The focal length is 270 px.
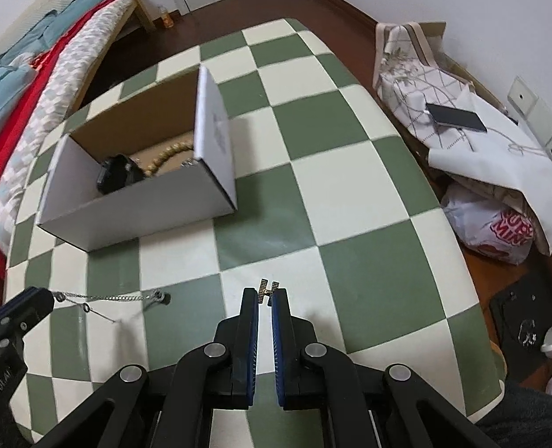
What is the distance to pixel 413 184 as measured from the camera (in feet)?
0.67

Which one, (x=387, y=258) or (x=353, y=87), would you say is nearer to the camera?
(x=387, y=258)

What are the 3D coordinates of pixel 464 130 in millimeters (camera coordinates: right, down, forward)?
(436, -216, 487)

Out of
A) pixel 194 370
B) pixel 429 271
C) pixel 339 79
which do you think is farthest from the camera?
pixel 339 79

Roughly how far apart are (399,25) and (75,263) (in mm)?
829

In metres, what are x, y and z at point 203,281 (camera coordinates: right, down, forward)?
(-0.057, 0.045, 0.204)

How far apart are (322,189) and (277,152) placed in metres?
0.06

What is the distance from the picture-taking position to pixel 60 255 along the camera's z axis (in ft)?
0.82

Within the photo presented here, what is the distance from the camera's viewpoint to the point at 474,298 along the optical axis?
15.7 centimetres

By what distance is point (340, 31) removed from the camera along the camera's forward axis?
108.9 cm

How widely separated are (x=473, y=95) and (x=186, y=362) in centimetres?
82.4

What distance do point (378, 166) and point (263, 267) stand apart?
12.7 cm

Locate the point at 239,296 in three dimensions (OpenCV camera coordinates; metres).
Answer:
(-0.026, 0.054, 0.194)

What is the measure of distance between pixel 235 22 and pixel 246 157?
1635mm

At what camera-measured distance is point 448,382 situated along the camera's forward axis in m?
0.14

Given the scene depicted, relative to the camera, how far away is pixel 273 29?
35.7cm

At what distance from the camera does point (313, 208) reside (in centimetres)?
21.2

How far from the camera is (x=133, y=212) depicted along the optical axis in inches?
7.66

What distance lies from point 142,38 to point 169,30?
1.018ft

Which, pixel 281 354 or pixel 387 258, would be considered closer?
pixel 281 354

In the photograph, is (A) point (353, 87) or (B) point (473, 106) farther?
(B) point (473, 106)

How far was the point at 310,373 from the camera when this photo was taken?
67 millimetres

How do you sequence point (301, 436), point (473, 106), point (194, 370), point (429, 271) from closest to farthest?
point (194, 370), point (301, 436), point (429, 271), point (473, 106)
